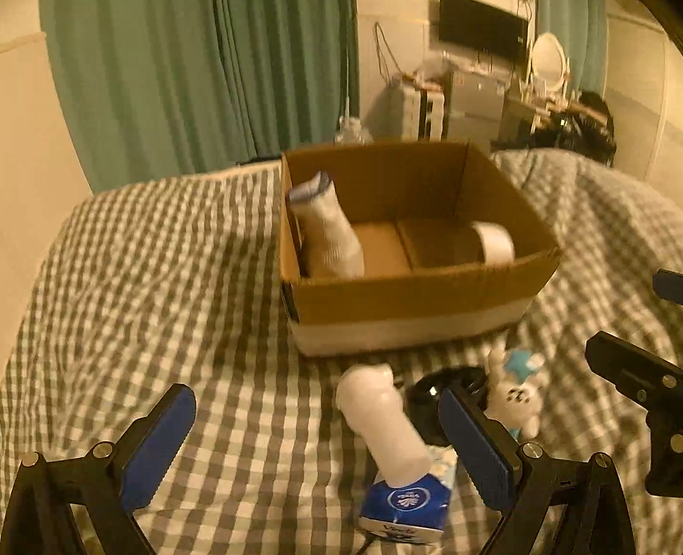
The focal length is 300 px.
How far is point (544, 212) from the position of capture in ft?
1.06

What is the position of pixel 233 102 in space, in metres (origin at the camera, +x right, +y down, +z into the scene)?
(-0.750, -1.291, 1.787)

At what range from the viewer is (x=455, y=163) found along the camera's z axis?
1.042ft

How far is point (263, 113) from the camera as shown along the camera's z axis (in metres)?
1.97

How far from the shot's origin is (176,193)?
1.294 ft

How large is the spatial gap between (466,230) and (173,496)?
0.30m

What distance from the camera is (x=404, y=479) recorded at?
15.0cm

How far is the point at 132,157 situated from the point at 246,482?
1144mm

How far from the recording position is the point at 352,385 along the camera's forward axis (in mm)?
204

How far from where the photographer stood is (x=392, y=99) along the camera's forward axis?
178.2cm

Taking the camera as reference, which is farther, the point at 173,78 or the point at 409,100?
the point at 409,100

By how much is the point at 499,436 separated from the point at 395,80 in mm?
2216

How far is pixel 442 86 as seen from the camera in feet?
5.14

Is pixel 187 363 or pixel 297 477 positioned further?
pixel 187 363

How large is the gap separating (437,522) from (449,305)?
0.14m

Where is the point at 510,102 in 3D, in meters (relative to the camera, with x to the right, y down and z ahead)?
(1.275, -1.322, 1.662)

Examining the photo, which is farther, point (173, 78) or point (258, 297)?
point (173, 78)

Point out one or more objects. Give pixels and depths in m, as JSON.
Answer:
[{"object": "blue tissue pack", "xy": [405, 501], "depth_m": 0.137}, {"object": "white rolled sock", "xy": [384, 426], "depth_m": 0.177}, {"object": "open cardboard box", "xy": [405, 300], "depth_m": 0.190}, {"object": "blue star", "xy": [520, 364], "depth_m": 0.190}]
